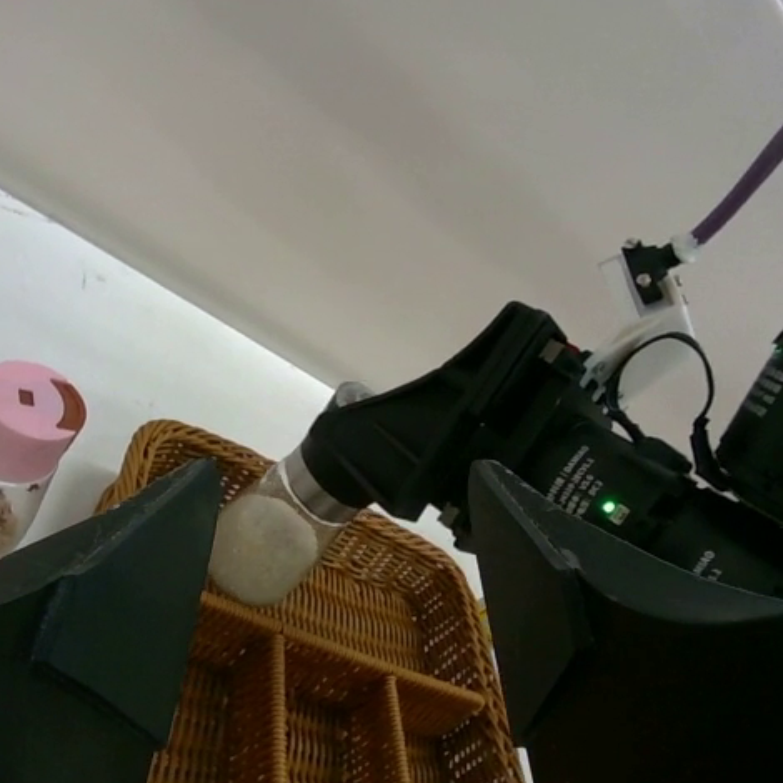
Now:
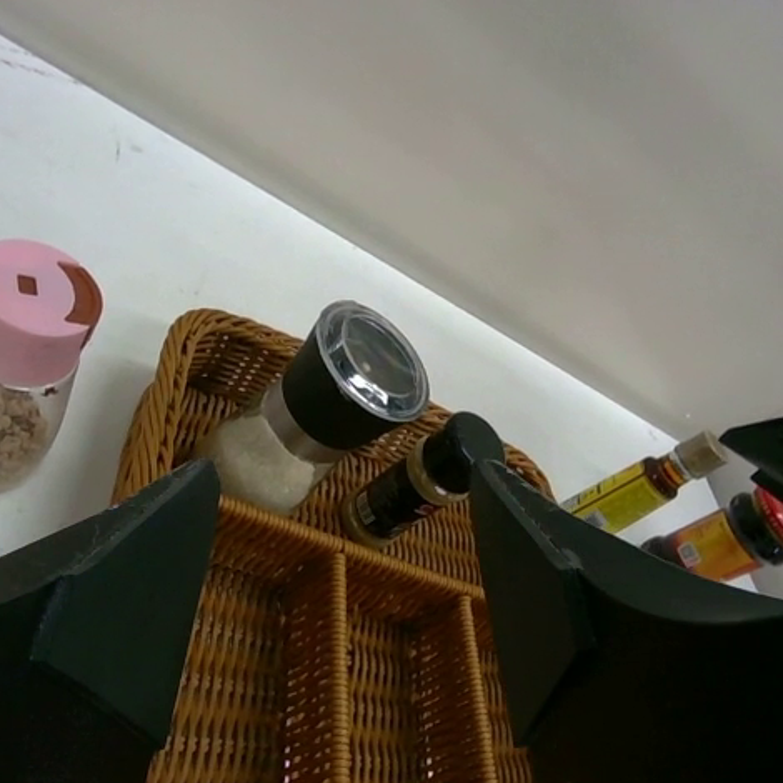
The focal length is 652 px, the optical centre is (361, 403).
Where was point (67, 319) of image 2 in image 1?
[58, 425]
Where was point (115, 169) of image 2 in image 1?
[81, 295]
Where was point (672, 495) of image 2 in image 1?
hidden
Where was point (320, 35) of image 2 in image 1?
[266, 191]
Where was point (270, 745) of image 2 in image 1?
out of view
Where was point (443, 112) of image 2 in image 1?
[370, 255]
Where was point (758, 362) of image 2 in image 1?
hidden
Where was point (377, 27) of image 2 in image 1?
[314, 187]
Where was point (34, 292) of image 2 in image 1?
[31, 403]
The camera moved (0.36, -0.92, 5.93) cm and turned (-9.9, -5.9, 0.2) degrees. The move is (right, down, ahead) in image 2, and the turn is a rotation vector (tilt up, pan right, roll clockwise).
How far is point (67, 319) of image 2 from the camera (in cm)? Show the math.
Same point in image 1: (58, 425)
Lens distortion: small
Corrected for the turn = (58, 425) rotated by (9.9, 5.9, -0.2) degrees = (134, 314)
Shift in x = 134 - 67 = 67 px
Pixels from centre = 134 - 361 = -227 px
Depth = (focal length × move right - pixels from centre × move ahead) / shift = (652 × 0.36 - (-227) × 5.93) / 67 = (234.72 - (-1346.11)) / 67 = 1580.83 / 67 = 23.6 cm
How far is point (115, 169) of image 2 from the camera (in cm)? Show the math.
Same point in image 1: (81, 295)
Lens distortion: small
Corrected for the turn = (81, 295) rotated by (9.9, 5.9, -0.2) degrees = (147, 182)
Shift in x = 147 - 115 = 32 px
Pixels from centre = 147 - 361 = -214 px
Depth = (focal length × move right - pixels from centre × move ahead) / shift = (652 × 0.36 - (-214) × 5.93) / 32 = (234.72 - (-1269.02)) / 32 = 1503.74 / 32 = 47.0 cm
